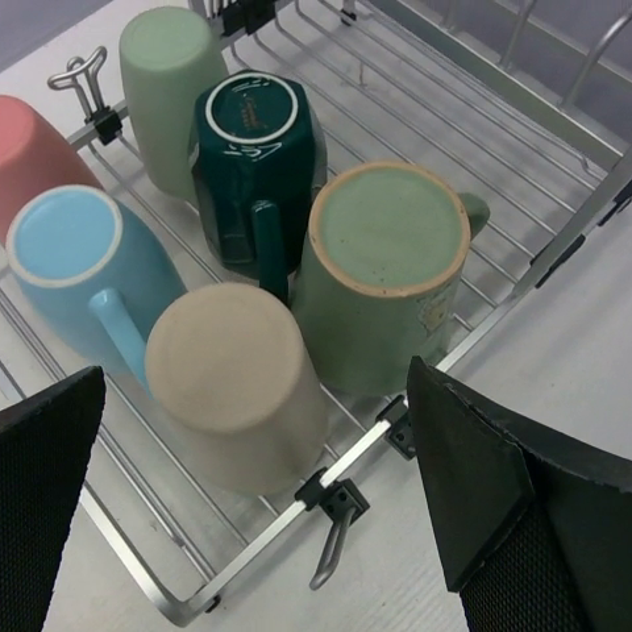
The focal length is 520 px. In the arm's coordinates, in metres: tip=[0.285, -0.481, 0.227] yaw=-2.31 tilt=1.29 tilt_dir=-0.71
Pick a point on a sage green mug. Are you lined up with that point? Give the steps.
Sage green mug: pixel (390, 231)
Spot straight below the gripper: (274, 454)
Gap right in the image: about 0.054 m
Gap up in the image: about 0.095 m
Image right, in the arm's axes = (cos(yaw), sin(yaw)) = (cos(-2.31), sin(-2.31)) = (-0.674, -0.739)
Image up, in the arm's axes = (-sin(yaw), cos(yaw)) = (0.739, -0.674)
Move = gap right * image right + gap up * image up = 0.054 * (-0.674, -0.739) + 0.095 * (0.739, -0.674) = (0.034, -0.104) m
Goal = tip + move = (0.285, -0.481) + (0.034, -0.104) = (0.319, -0.585) m
Distance to move = sqrt(0.034^2 + (-0.104)^2) = 0.109 m
Lined up (within 0.02 m)? 0.109 >= 0.02, so no
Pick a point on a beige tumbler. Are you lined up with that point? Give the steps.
Beige tumbler: pixel (229, 369)
Spot straight below the gripper: (274, 454)
Gap right in the image: about -0.014 m
Gap up in the image: about 0.024 m
Image right, in the arm's axes = (cos(yaw), sin(yaw)) = (cos(-2.31), sin(-2.31)) = (-0.674, -0.739)
Image up, in the arm's axes = (-sin(yaw), cos(yaw)) = (0.739, -0.674)
Move = gap right * image right + gap up * image up = -0.014 * (-0.674, -0.739) + 0.024 * (0.739, -0.674) = (0.027, -0.006) m
Goal = tip + move = (0.285, -0.481) + (0.027, -0.006) = (0.312, -0.487) m
Distance to move = sqrt(0.027^2 + (-0.006)^2) = 0.028 m
Lined up (within 0.02 m)? 0.028 >= 0.02, so no
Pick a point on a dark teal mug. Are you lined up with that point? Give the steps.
Dark teal mug: pixel (258, 158)
Spot straight below the gripper: (274, 454)
Gap right in the image: about -0.007 m
Gap up in the image: about 0.138 m
Image right, in the arm's axes = (cos(yaw), sin(yaw)) = (cos(-2.31), sin(-2.31)) = (-0.674, -0.739)
Image up, in the arm's axes = (-sin(yaw), cos(yaw)) = (0.739, -0.674)
Move = gap right * image right + gap up * image up = -0.007 * (-0.674, -0.739) + 0.138 * (0.739, -0.674) = (0.107, -0.088) m
Goal = tip + move = (0.285, -0.481) + (0.107, -0.088) = (0.392, -0.569) m
Distance to move = sqrt(0.107^2 + (-0.088)^2) = 0.139 m
Lined up (within 0.02 m)? 0.139 >= 0.02, so no
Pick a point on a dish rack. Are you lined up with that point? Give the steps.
Dish rack: pixel (402, 88)
Spot straight below the gripper: (274, 454)
Gap right in the image: about 0.103 m
Gap up in the image: about 0.341 m
Image right, in the arm's axes = (cos(yaw), sin(yaw)) = (cos(-2.31), sin(-2.31)) = (-0.674, -0.739)
Image up, in the arm's axes = (-sin(yaw), cos(yaw)) = (0.739, -0.674)
Move = gap right * image right + gap up * image up = 0.103 * (-0.674, -0.739) + 0.341 * (0.739, -0.674) = (0.183, -0.306) m
Goal = tip + move = (0.285, -0.481) + (0.183, -0.306) = (0.468, -0.787) m
Distance to move = sqrt(0.183^2 + (-0.306)^2) = 0.357 m
Lined up (within 0.02 m)? 0.357 >= 0.02, so no
